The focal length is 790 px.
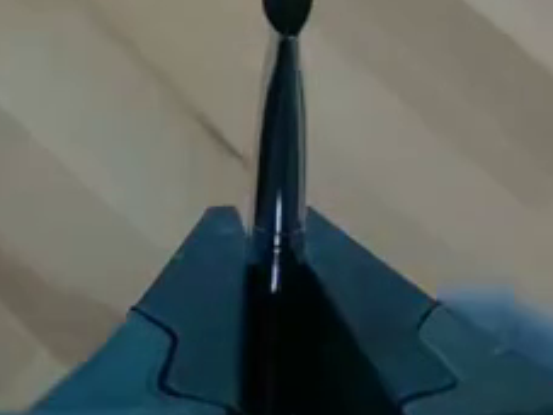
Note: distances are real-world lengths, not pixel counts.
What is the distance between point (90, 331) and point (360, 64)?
0.122 meters

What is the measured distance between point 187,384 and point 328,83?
208 millimetres

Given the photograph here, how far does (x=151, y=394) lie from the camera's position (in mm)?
62

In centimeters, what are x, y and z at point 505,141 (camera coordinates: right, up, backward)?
(7.5, 2.2, -26.8)

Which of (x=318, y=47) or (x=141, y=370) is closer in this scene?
(x=141, y=370)

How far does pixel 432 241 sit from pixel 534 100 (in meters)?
0.061

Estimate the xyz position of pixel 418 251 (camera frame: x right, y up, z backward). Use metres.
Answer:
(0.044, -0.013, -0.258)

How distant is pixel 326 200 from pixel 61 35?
10.2 cm

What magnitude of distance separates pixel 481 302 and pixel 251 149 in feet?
0.282

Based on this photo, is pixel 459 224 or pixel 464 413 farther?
pixel 459 224

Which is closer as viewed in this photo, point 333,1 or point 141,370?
point 141,370

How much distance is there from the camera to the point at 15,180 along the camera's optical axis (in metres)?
0.244

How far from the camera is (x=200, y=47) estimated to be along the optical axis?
259 millimetres

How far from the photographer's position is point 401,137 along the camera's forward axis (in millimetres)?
264

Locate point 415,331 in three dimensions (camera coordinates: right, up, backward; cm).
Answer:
(1.2, -1.1, -7.4)

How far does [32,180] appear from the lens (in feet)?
0.803

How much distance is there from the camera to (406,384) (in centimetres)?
6.6

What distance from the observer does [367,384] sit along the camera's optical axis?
71 millimetres

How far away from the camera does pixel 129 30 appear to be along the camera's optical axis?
0.841 feet

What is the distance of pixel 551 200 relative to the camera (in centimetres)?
26.7
